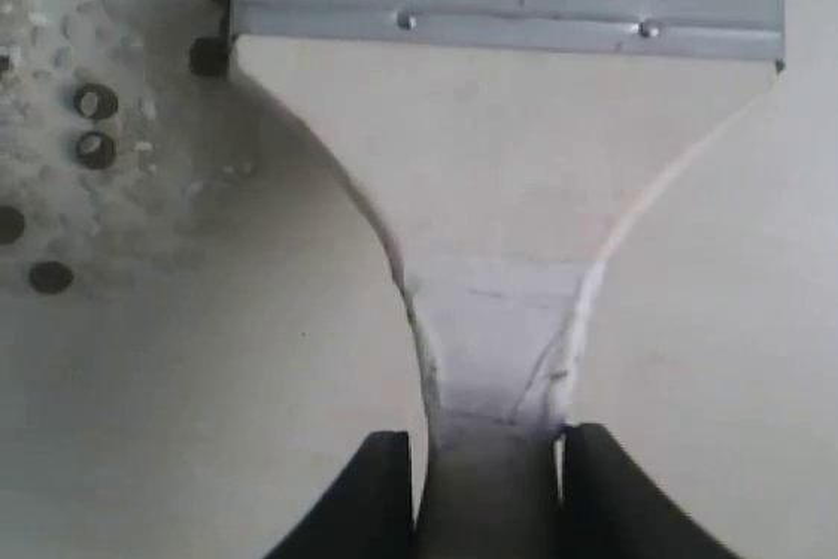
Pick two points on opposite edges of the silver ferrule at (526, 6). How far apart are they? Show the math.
Real size ≈ 7.9 cm
Endpoints: (234, 6), (783, 6)
Apparent size = 783 - 234 = 549 px
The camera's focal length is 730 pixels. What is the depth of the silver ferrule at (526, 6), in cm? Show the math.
Depth = focal length · real size / apparent size = 730 · 7.9 / 549 = 10.5 cm
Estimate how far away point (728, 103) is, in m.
0.108
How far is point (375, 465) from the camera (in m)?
0.102
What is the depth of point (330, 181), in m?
0.159
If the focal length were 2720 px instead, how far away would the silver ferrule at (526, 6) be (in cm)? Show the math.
Depth = focal length · real size / apparent size = 2720 · 7.9 / 549 = 39.1 cm
